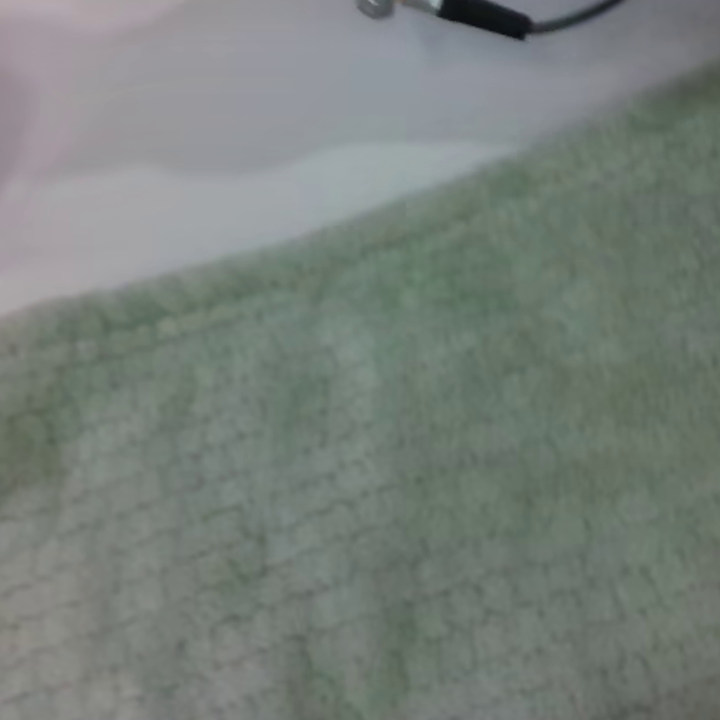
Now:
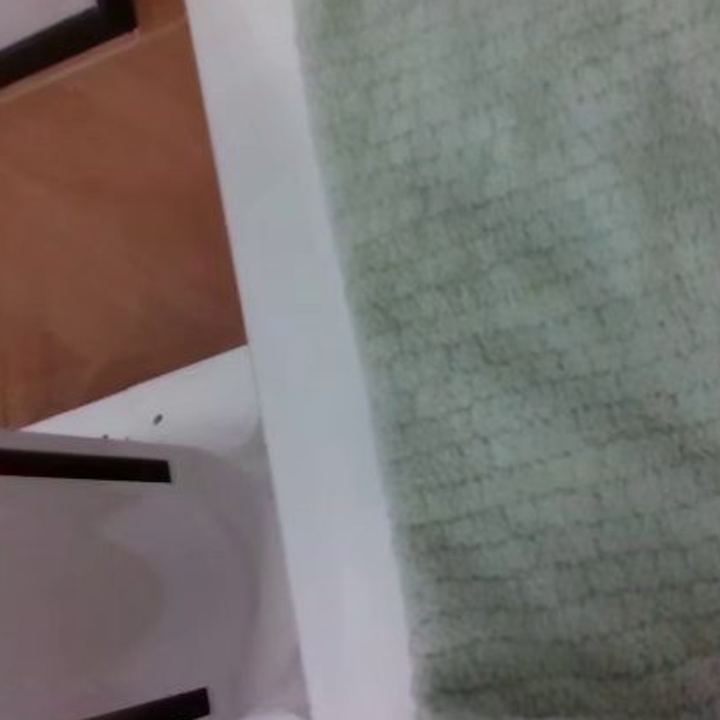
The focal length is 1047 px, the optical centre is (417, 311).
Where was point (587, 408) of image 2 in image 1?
out of view
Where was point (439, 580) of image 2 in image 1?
out of view
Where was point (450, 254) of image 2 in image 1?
out of view
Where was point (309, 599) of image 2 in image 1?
out of view
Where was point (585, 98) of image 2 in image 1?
[221, 665]
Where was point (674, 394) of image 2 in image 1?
out of view
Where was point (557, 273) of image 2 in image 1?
out of view
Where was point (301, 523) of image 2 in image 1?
out of view
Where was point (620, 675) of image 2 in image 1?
out of view
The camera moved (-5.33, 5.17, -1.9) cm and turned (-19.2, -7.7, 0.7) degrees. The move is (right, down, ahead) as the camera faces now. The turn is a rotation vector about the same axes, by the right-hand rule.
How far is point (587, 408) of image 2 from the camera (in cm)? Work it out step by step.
In image 1: out of view, so can't triangulate
Depth ≈ 26.0 cm
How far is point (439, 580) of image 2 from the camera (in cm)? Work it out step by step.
In image 1: out of view, so can't triangulate
Depth ≈ 26.8 cm
